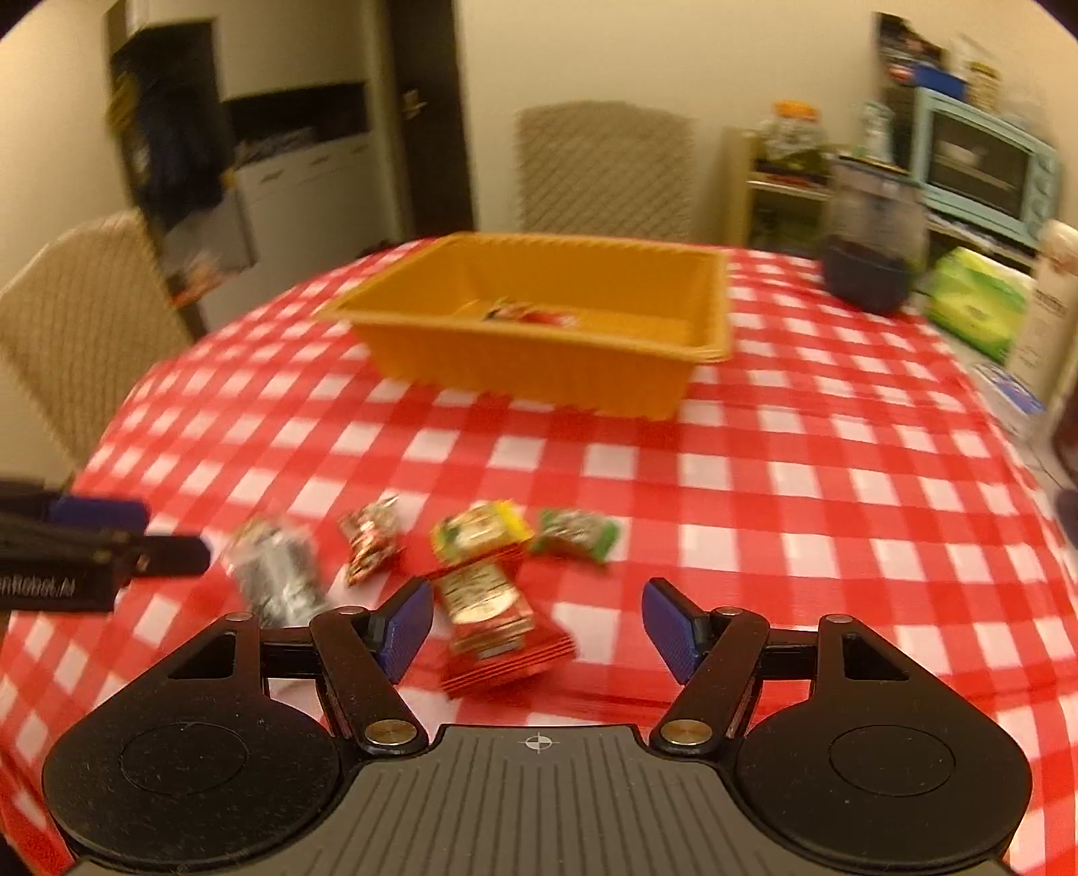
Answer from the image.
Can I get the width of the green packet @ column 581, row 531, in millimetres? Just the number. 23
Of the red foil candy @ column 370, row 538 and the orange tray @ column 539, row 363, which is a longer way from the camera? orange tray
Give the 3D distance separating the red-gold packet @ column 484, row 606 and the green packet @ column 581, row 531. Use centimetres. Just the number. 6.7
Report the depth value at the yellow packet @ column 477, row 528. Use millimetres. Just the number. 240
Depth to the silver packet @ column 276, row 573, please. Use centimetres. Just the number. 21.1
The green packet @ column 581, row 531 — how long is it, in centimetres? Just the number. 4.0
